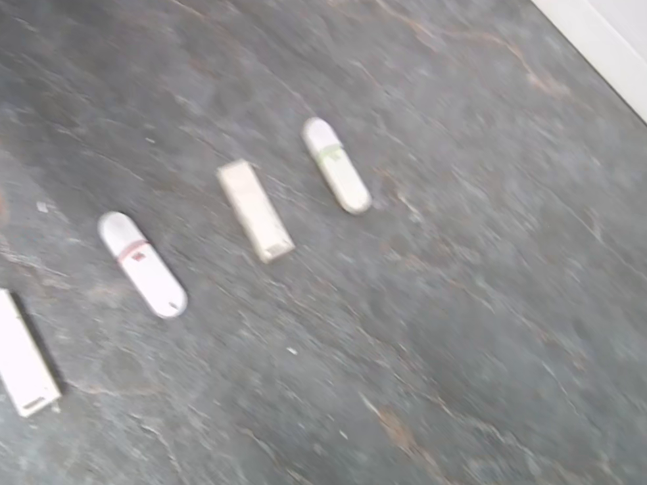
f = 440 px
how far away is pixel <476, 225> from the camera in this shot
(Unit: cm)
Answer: 32.3
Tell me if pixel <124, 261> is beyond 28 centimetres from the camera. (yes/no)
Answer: no
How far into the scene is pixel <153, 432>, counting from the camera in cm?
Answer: 18.9
